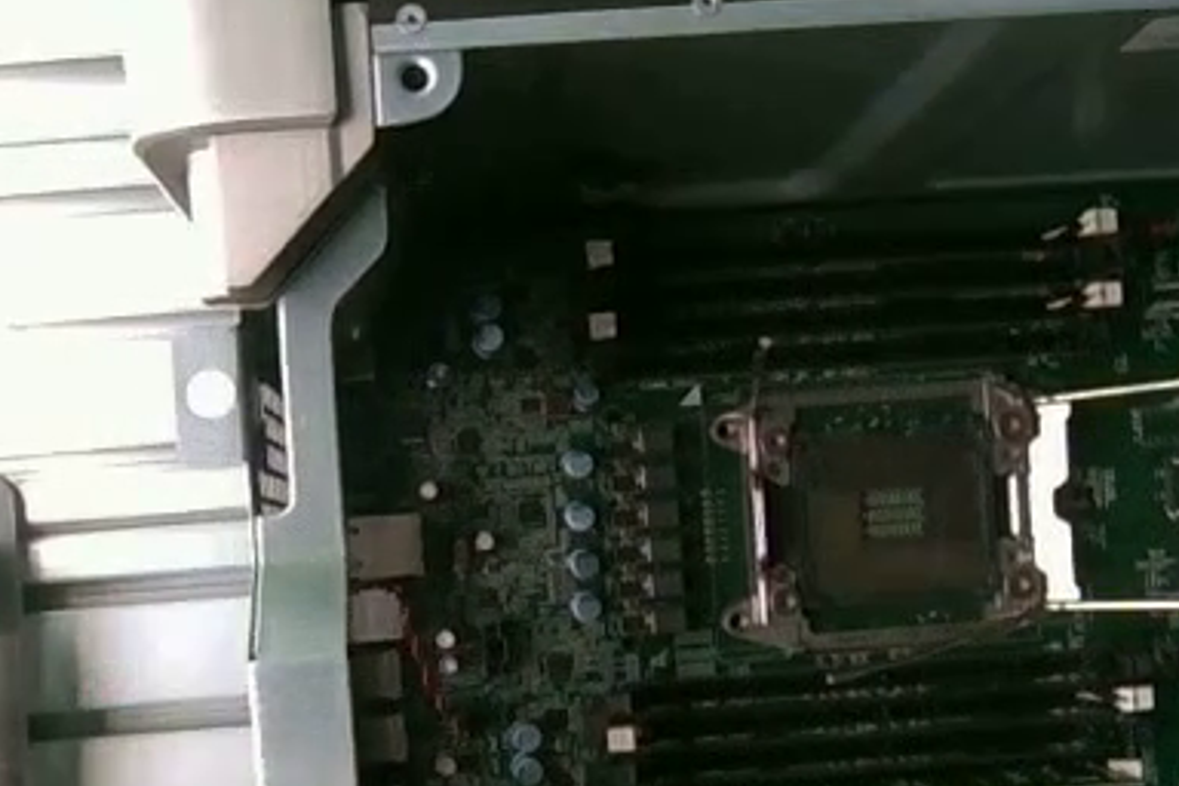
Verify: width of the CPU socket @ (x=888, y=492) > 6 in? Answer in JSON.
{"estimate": false}
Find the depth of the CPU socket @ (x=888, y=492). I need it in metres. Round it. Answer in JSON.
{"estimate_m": 0.35}
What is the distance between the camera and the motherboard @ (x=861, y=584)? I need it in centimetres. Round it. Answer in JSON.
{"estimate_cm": 35}
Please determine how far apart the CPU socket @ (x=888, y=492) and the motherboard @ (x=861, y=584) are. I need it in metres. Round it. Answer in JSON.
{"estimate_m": 0.03}
